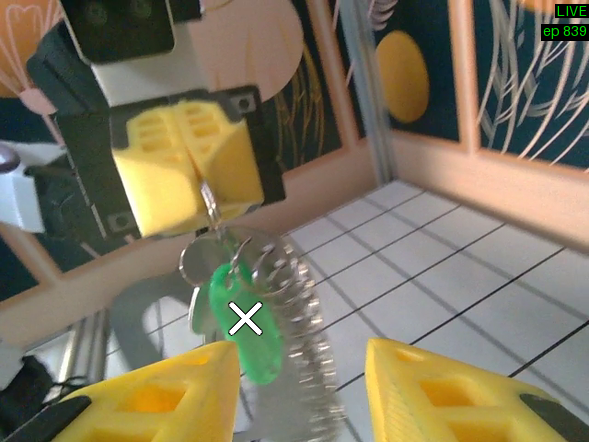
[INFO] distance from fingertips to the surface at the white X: 6.2 centimetres
